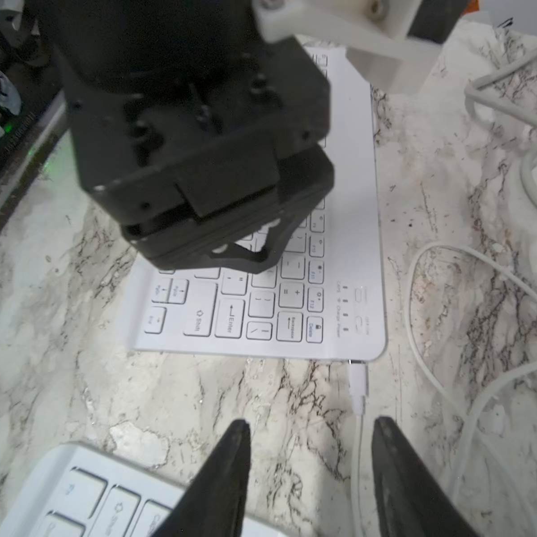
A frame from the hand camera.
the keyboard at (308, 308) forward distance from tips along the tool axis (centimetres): 8.7
